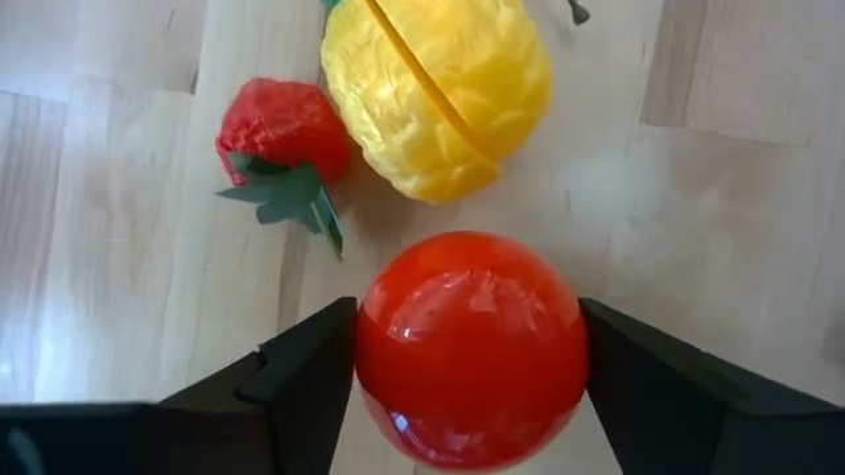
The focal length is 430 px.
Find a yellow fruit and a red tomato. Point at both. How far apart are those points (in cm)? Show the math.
Yellow fruit: pixel (439, 71), depth: about 8.1 cm
Red tomato: pixel (470, 362), depth: about 8.4 cm
Gap across the image: about 5.6 cm
Depth gap = 8.4 - 8.1 = 0.3 cm
Straight-line distance = sqrt(gap across the image^2 + depth gap^2) = sqrt(5.6^2 + 0.3^2) = 5.6 cm
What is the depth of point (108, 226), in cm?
13.8
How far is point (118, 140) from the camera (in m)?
0.137
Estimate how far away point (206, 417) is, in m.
0.045
